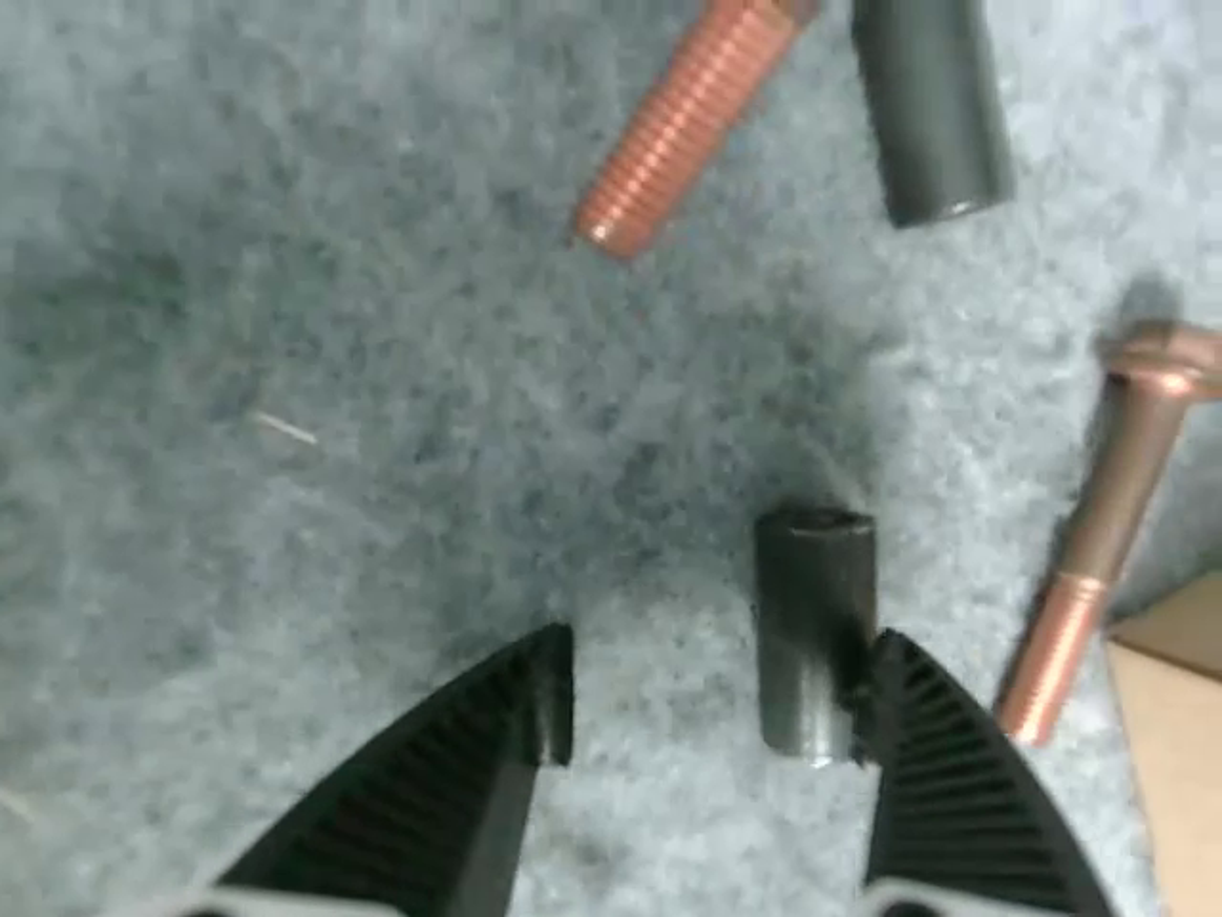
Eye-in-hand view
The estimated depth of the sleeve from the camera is 124mm.
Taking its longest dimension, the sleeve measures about 38mm.
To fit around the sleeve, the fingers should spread 18mm.
